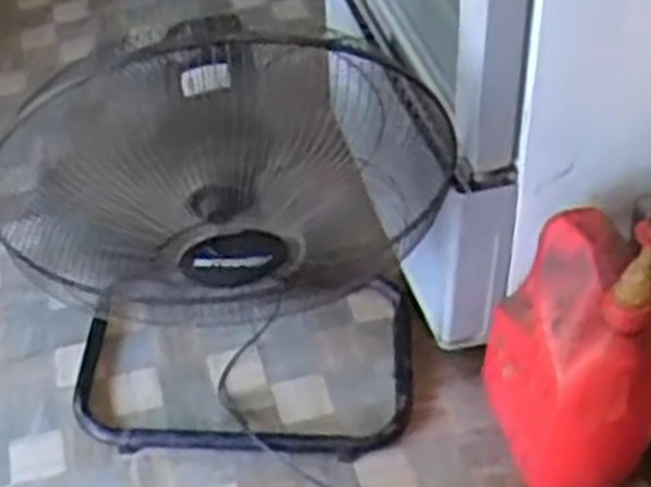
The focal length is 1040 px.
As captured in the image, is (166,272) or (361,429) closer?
(166,272)

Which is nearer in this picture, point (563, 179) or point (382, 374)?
point (563, 179)

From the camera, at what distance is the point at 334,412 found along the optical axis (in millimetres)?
1299

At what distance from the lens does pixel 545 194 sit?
1206 millimetres

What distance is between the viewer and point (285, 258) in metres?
1.073

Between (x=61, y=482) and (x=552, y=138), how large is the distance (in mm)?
697

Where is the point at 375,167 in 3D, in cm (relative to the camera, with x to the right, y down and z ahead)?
(5.4, -8.3, 114.5)

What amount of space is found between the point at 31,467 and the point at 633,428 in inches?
27.37

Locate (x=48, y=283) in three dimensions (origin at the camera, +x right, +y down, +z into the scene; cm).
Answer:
(-31.6, 4.6, 117.1)

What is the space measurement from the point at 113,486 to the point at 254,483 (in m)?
0.170

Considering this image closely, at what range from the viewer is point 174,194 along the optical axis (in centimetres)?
110.5

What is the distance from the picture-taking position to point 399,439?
1257mm

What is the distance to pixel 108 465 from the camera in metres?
1.257

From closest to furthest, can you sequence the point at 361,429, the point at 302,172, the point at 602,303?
the point at 602,303, the point at 302,172, the point at 361,429

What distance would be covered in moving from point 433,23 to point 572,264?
0.398 m

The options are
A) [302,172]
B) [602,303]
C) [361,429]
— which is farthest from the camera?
[361,429]

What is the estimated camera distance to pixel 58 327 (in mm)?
1404

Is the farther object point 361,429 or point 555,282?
point 361,429

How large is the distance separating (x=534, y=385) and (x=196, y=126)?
1.463ft

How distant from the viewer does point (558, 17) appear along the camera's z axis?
0.937m

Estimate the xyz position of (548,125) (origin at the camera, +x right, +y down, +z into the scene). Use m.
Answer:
(0.229, -0.123, 1.104)

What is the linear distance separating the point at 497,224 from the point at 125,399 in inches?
19.91

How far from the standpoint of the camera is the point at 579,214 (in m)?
1.083
